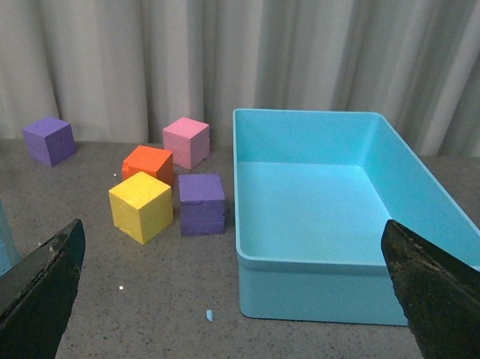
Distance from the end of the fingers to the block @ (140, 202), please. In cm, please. 36.4 centimeters.
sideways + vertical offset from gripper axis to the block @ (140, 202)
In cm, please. Left by 7.9 centimeters, down by 21.6 centimeters.
